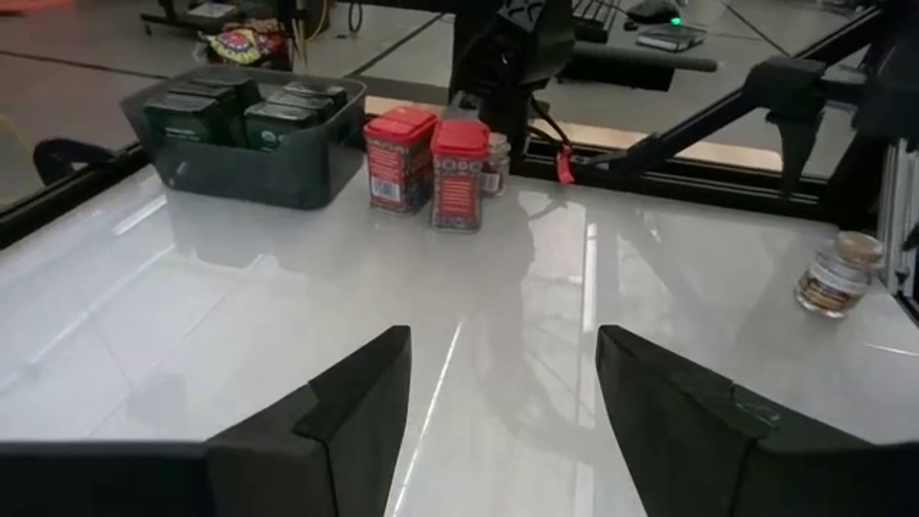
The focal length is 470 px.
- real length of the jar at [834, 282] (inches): 2.6
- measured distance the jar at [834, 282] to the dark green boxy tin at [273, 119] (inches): 18.2
